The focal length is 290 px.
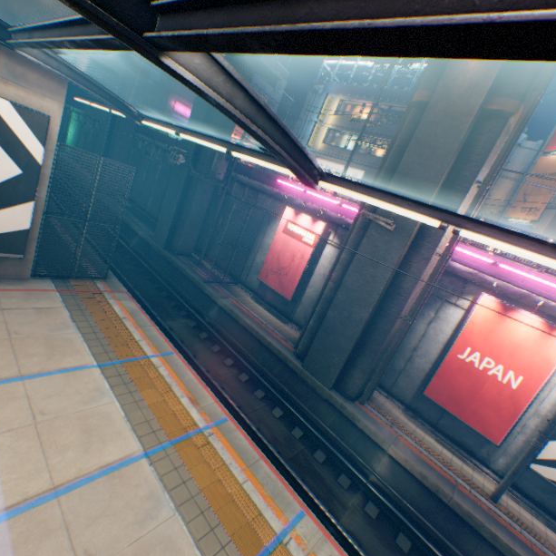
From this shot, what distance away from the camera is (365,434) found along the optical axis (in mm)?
10440

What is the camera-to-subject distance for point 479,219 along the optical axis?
11347 mm

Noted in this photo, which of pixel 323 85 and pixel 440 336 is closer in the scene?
pixel 440 336

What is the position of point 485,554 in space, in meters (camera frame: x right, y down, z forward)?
(5.75, 7.66, 8.11)

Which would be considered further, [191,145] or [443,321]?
[191,145]

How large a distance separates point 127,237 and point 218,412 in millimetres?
18062

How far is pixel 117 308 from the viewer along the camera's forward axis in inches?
425

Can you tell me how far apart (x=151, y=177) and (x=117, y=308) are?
1901 cm

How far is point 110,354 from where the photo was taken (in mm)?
8532

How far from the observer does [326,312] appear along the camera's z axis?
38.0 ft

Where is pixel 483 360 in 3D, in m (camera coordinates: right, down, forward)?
(7.12, 2.86, 10.06)

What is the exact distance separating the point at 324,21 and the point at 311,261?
14.0m

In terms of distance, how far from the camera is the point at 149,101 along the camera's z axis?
3061 cm

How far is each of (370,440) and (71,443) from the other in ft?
29.4

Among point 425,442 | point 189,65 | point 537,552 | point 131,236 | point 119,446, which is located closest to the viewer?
point 189,65

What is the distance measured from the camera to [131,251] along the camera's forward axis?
758 inches

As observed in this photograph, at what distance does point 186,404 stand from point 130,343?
9.65 feet

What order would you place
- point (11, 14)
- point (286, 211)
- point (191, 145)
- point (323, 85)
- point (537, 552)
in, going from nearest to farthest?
point (11, 14) < point (537, 552) < point (286, 211) < point (191, 145) < point (323, 85)

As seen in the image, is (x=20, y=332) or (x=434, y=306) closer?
(x=20, y=332)

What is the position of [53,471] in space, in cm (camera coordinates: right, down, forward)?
(-404, 349, 528)

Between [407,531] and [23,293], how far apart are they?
1370cm

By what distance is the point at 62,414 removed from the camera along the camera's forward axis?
6305 millimetres

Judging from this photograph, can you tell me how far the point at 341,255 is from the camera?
1186 centimetres
